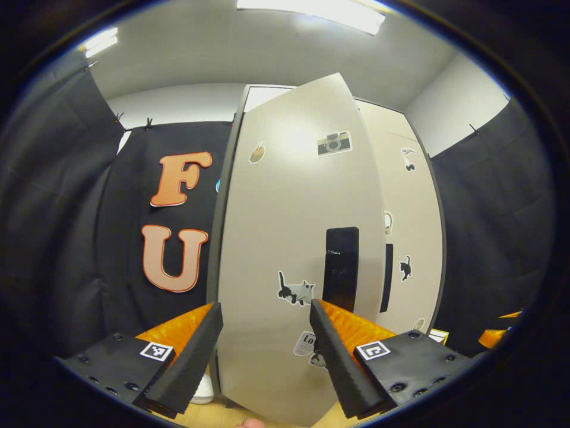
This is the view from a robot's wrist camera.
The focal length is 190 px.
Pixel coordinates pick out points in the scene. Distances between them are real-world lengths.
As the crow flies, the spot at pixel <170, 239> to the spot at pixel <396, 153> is 93.8 cm.
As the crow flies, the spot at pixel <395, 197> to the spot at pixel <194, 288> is 83.8 cm.
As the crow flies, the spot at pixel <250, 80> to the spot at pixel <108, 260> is 197.8 cm.
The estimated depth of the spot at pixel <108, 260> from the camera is 58.5 cm.
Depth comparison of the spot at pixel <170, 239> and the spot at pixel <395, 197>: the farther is the spot at pixel <170, 239>.
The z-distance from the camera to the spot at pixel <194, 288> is 70.9 cm.
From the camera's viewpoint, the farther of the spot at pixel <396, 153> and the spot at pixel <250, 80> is the spot at pixel <250, 80>.
